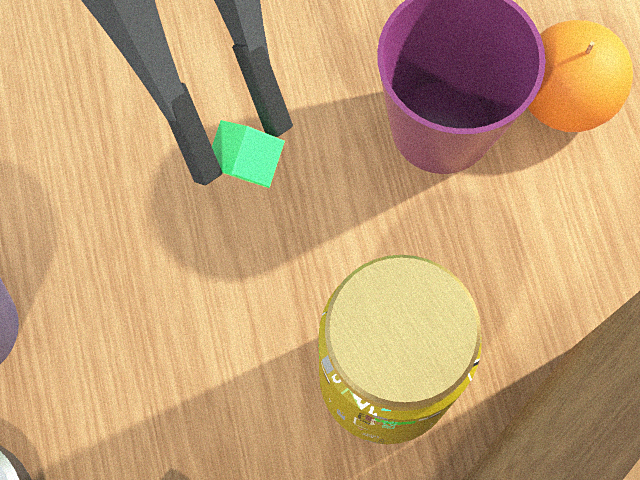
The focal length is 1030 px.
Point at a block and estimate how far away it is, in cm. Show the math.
Pixel: (247, 153)
Edges: (213, 142), (276, 163)
Span in pixels = sqrt((276 - 213)**2 + (163 - 142)**2) = 66 px
Real span ~ 2.6 cm
Depth = focal length * real span / span in pixels = 1030 * 2.6 / 66 = 40.6 cm
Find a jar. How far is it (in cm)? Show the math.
Pixel: (397, 348)
Edges: (319, 349), (480, 349)
Span in pixels = 480 - 319 = 161 px
Real span ~ 7.2 cm
Depth = focal length * real span / span in pixels = 1030 * 7.2 / 161 = 46.1 cm
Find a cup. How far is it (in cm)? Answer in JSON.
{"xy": [457, 77], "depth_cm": 61.3}
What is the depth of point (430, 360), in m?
0.44
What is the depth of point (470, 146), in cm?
54.4
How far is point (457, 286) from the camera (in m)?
0.45
